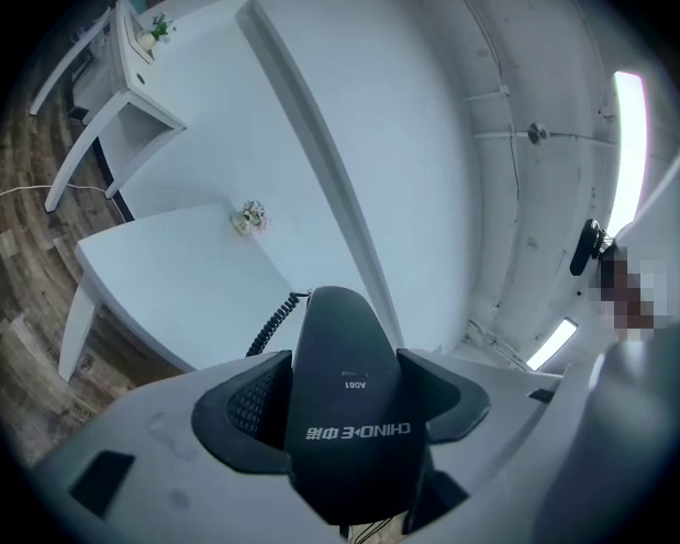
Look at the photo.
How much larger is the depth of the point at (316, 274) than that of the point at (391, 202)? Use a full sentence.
From the camera, the point at (316, 274) is more distant than the point at (391, 202) by 18.8 cm.

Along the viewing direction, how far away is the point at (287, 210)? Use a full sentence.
The distance from the camera to the point at (287, 210) is 104.9 cm.

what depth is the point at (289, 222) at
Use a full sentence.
The range from the camera to the point at (289, 222) is 108.8 cm.

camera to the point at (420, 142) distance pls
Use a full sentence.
From the viewpoint of this photo, the point at (420, 142) is 100.8 cm away.

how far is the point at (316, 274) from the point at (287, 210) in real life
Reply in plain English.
Straight-line distance, the point at (287, 210) to the point at (316, 274): 54.2 cm.

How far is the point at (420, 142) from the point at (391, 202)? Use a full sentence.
The estimated distance from the point at (391, 202) to the point at (420, 142) is 55.8 cm.

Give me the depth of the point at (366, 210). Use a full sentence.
The point at (366, 210) is at a depth of 109.6 cm.

